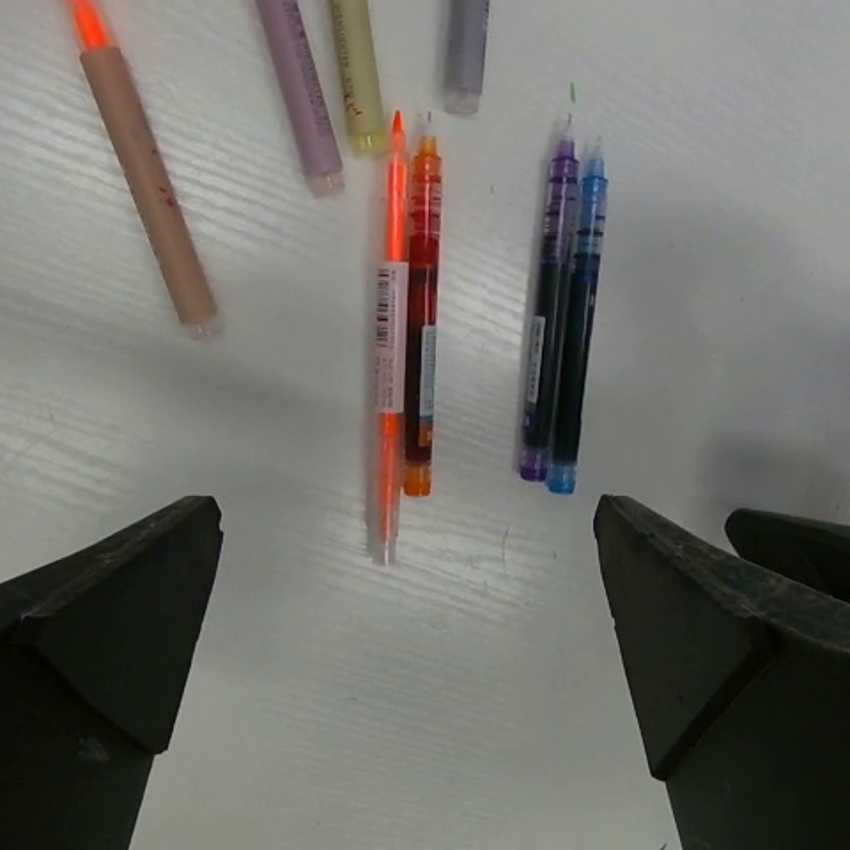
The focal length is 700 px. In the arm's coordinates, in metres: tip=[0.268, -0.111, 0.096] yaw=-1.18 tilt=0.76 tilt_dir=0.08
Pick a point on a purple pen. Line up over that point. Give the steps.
Purple pen: pixel (328, 158)
Spot straight below the gripper: (343, 441)
Offset right in the image ≈ -0.003 m
Offset up in the image ≈ 0.087 m
Image right, in the arm's axes = (cos(yaw), sin(yaw)) = (cos(-1.18), sin(-1.18)) = (0.381, -0.925)
Image up, in the arm's axes = (-sin(yaw), cos(yaw)) = (0.925, 0.381)
Move = offset right × image right + offset up × image up = -0.003 × (0.381, -0.925) + 0.087 × (0.925, 0.381) = (0.079, 0.036) m
Goal = tip + move = (0.268, -0.111) + (0.079, 0.036) = (0.347, -0.075) m
Length of the move = √(0.079² + 0.036²) = 0.087 m
Already lined up (within 0.02 m)? 0.087 ≥ 0.02, so no
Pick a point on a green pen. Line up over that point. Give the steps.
Green pen: pixel (370, 133)
Spot straight below the gripper: (343, 441)
Offset right in the image ≈ 0.010 m
Offset up in the image ≈ 0.095 m
Image right, in the arm's axes = (cos(yaw), sin(yaw)) = (cos(-1.18), sin(-1.18)) = (0.381, -0.925)
Image up, in the arm's axes = (-sin(yaw), cos(yaw)) = (0.925, 0.381)
Move = offset right × image right + offset up × image up = 0.010 × (0.381, -0.925) + 0.095 × (0.925, 0.381) = (0.092, 0.027) m
Goal = tip + move = (0.268, -0.111) + (0.092, 0.027) = (0.360, -0.084) m
Length of the move = √(0.092² + 0.027²) = 0.096 m
Already lined up (within 0.02 m)? 0.096 ≥ 0.02, so no
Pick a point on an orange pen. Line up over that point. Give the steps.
Orange pen: pixel (395, 270)
Spot straight below the gripper: (343, 441)
Offset right in the image ≈ 0.017 m
Offset up in the image ≈ 0.056 m
Image right, in the arm's axes = (cos(yaw), sin(yaw)) = (cos(-1.18), sin(-1.18)) = (0.381, -0.925)
Image up, in the arm's axes = (-sin(yaw), cos(yaw)) = (0.925, 0.381)
Move = offset right × image right + offset up × image up = 0.017 × (0.381, -0.925) + 0.056 × (0.925, 0.381) = (0.058, 0.006) m
Goal = tip + move = (0.268, -0.111) + (0.058, 0.006) = (0.326, -0.105) m
Length of the move = √(0.058² + 0.006²) = 0.058 m
Already lined up (within 0.02 m)? 0.058 ≥ 0.02, so no
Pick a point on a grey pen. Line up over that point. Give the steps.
Grey pen: pixel (457, 80)
Spot straight below the gripper: (343, 441)
Offset right in the image ≈ 0.036 m
Offset up in the image ≈ 0.112 m
Image right, in the arm's axes = (cos(yaw), sin(yaw)) = (cos(-1.18), sin(-1.18)) = (0.381, -0.925)
Image up, in the arm's axes = (-sin(yaw), cos(yaw)) = (0.925, 0.381)
Move = offset right × image right + offset up × image up = 0.036 × (0.381, -0.925) + 0.112 × (0.925, 0.381) = (0.117, 0.009) m
Goal = tip + move = (0.268, -0.111) + (0.117, 0.009) = (0.385, -0.102) m
Length of the move = √(0.117² + 0.009²) = 0.117 m
Already lined up (within 0.02 m)? 0.117 ≥ 0.02, so no
